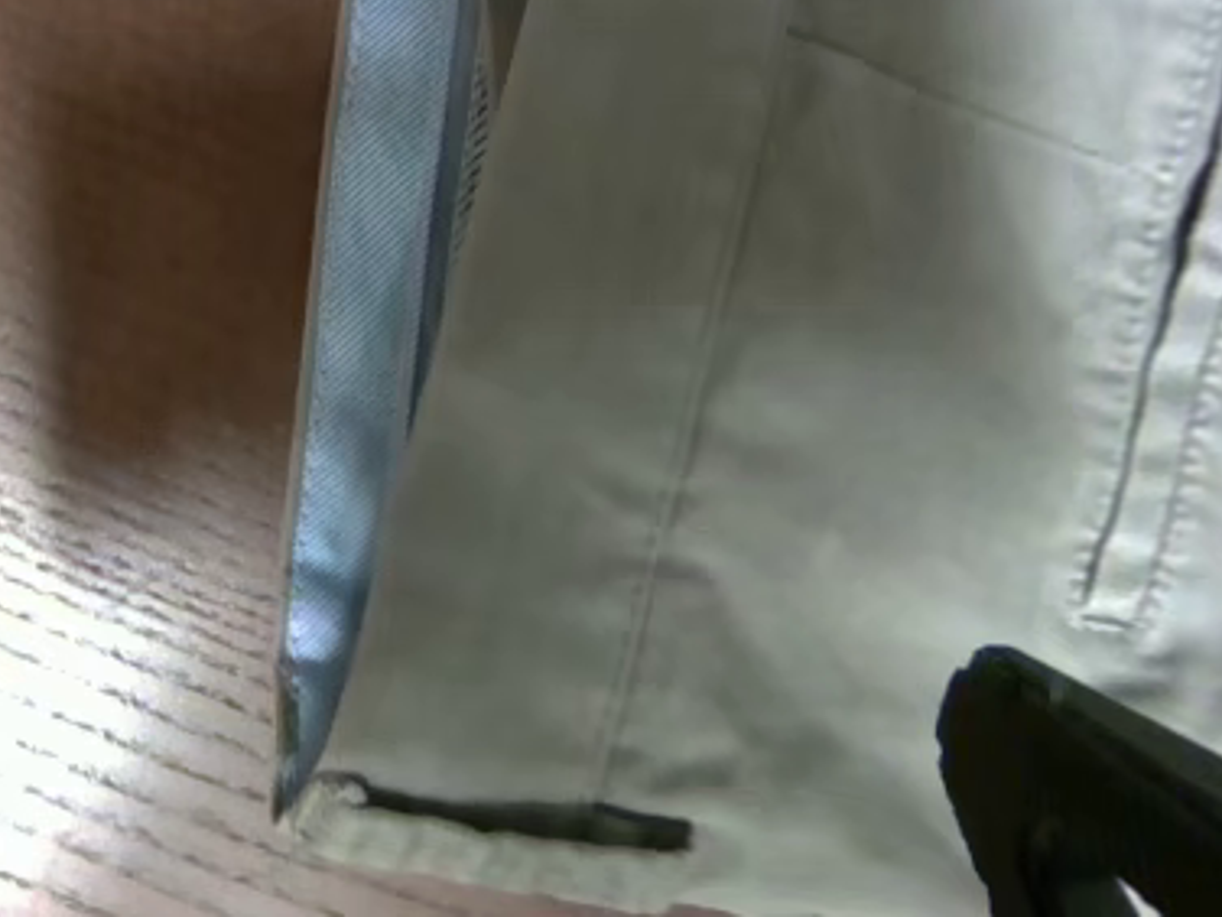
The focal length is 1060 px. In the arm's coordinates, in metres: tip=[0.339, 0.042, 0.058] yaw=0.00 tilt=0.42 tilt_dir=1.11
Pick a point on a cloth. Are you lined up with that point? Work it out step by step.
Cloth: pixel (963, 330)
Where the gripper would land: (366, 518)
Error right in the image ~ 0.099 m
Error up in the image ~ 0.029 m
Image right, in the arm's axes = (cos(yaw), sin(yaw)) = (cos(0.00), sin(0.00)) = (1.000, 0.000)
Image up, in the arm's axes = (-sin(yaw), cos(yaw)) = (0.000, 1.000)
Move = error right * image right + error up * image up = 0.099 * (1.000, 0.000) + 0.029 * (0.000, 1.000) = (0.099, 0.029) m
New position = tip + move = (0.339, 0.042) + (0.099, 0.029) = (0.438, 0.071) m
Distance to move = sqrt(0.099**2 + 0.029**2) = 0.103 m
Lined up (within 0.02 m)? 0.103 >= 0.02, so no
